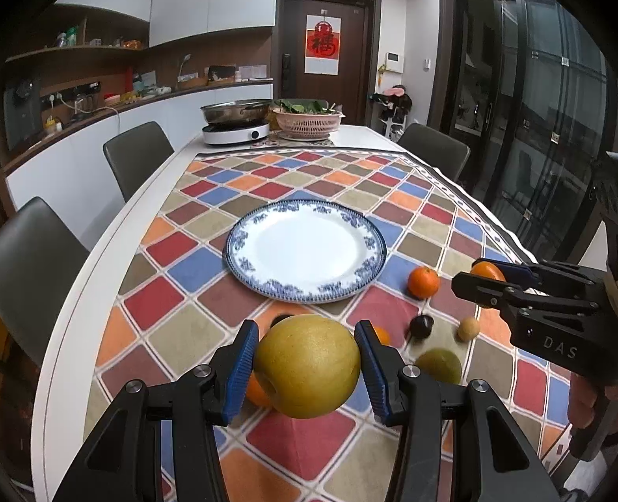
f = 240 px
Q: Taking depth into account, what's the distance between the surface at <382, 215> and the surface at <455, 257>?
A: approximately 14.9 cm
Q: What's the camera depth reading for the surface at <455, 257>?
A: approximately 33.8 cm
Q: Estimate the distance between the camera and the surface at <361, 219>.
A: approximately 37.5 cm
Q: I want the one farther from the camera, the surface at <178, 79> or the surface at <361, 77>.
A: the surface at <361, 77>
Q: Judging from the image, how far is the surface at <367, 115> from the surface at <361, 219>?
A: approximately 221.6 cm
Q: What's the z-distance of the surface at <367, 115> from the camera?
A: approximately 209.5 cm
Q: I want to know how far the surface at <207, 225> is from the camera.
A: approximately 37.0 cm
Q: Estimate depth: the surface at <382, 215>.
A: approximately 41.7 cm
